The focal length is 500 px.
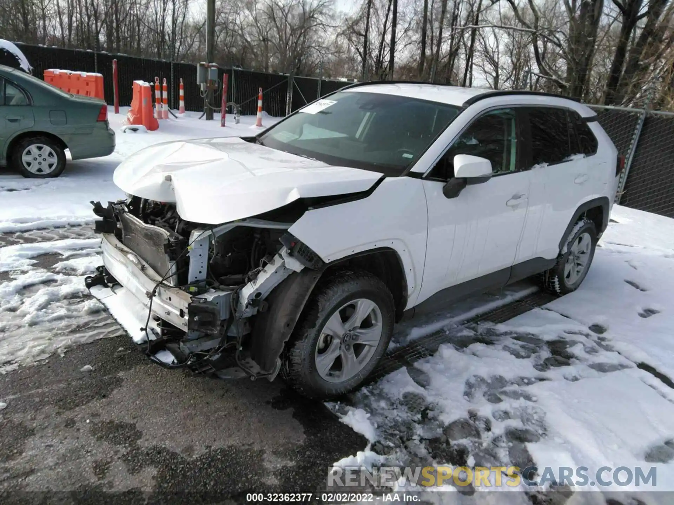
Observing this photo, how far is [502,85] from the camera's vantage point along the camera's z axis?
23.5m

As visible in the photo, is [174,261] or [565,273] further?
[565,273]

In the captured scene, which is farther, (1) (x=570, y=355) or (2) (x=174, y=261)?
(1) (x=570, y=355)

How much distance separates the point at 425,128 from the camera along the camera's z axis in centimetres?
364

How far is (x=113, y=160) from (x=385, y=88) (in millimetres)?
6827

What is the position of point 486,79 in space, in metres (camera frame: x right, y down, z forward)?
(7.65, -8.90, 25.91)

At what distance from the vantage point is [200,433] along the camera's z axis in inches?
111

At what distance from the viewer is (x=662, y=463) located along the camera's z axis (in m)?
2.88

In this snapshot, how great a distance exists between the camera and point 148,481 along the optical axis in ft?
8.13

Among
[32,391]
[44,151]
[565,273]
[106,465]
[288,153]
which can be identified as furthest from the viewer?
[44,151]

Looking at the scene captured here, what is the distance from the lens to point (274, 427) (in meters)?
2.93

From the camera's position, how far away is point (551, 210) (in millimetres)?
4352

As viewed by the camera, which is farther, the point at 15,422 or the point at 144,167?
the point at 144,167

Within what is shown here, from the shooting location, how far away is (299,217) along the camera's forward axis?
9.11 feet

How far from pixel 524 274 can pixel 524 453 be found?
1.88 metres

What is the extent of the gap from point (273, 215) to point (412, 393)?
150cm

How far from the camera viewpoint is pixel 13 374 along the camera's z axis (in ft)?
10.4

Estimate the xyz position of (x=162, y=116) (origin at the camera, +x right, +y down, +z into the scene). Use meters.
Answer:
(-5.08, -3.96, 14.65)

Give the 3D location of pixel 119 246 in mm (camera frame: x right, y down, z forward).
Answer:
(-1487, -40, 3455)

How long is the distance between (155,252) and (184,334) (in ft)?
1.75

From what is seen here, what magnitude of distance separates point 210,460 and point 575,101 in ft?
15.0

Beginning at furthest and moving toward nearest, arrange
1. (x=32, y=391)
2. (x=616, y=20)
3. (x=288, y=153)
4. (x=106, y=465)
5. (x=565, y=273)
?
(x=616, y=20)
(x=565, y=273)
(x=288, y=153)
(x=32, y=391)
(x=106, y=465)

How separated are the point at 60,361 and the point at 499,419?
2873mm
